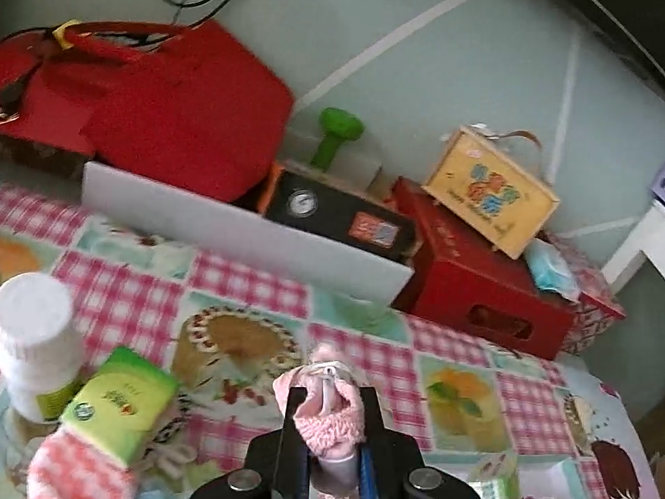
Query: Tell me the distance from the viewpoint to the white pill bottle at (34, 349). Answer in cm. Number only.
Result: 17.2
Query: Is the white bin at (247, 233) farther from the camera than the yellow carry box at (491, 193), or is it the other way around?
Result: yellow carry box
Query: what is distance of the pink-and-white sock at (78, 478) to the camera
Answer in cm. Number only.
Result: 18.1
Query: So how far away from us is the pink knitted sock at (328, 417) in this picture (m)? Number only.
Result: 0.094
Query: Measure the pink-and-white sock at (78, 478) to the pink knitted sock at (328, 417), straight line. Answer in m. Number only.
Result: 0.176
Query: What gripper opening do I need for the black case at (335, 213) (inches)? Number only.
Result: 2.3
